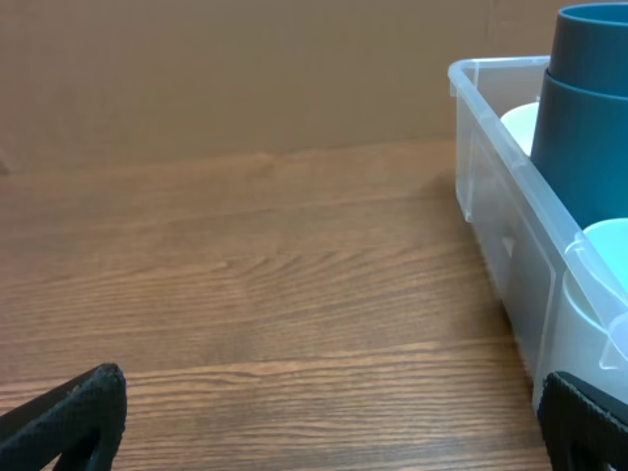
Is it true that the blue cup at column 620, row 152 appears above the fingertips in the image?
yes
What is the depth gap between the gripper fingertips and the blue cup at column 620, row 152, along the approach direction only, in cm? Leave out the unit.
13.5
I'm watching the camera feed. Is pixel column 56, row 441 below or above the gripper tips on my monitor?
below
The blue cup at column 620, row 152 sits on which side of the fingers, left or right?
right
